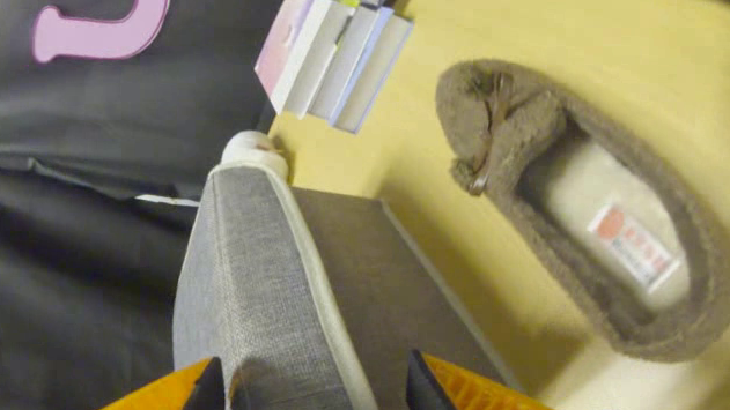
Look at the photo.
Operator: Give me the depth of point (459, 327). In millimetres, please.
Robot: 239 mm.
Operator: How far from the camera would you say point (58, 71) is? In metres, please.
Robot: 0.616 m.
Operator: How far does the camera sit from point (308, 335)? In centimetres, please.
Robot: 14.8 cm.
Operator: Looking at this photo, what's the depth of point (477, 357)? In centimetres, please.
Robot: 21.6 cm.
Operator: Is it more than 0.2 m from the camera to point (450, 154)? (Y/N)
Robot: Y.
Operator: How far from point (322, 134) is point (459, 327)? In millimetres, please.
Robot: 390 mm.
